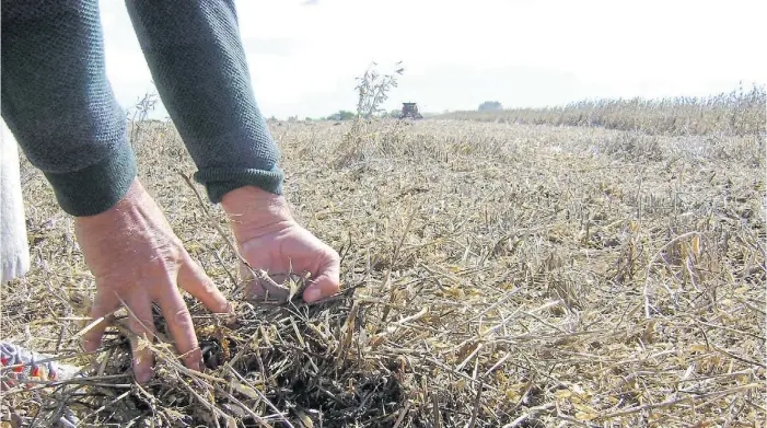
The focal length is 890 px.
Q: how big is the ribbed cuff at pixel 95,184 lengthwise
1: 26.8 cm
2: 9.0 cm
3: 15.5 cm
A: 2
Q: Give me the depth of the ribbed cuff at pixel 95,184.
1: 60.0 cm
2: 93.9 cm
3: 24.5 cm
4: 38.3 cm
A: 2
